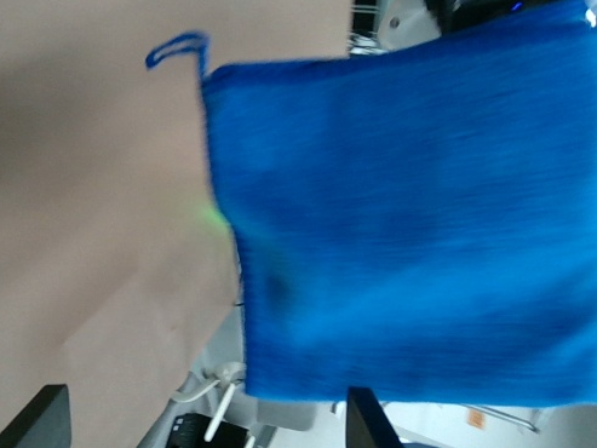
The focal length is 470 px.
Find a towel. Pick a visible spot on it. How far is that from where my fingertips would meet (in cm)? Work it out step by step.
Where the fingertips would meet: pixel (208, 415), depth: about 16.4 cm
Towel: pixel (415, 196), depth: about 13.7 cm
Forward = object depth - fingertip depth = 13.7 - 16.4 = -2.7 cm
Right of the fingertips: about 6.2 cm
Down from the fingertips: about -7.4 cm
Distance = sqrt(forward^2 + right^2 + down^2) = sqrt((-2.7)^2 + 6.2^2 + (-7.4)^2) = 10.0 cm
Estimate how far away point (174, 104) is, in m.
0.71
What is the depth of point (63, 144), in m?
0.54
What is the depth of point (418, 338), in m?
0.15
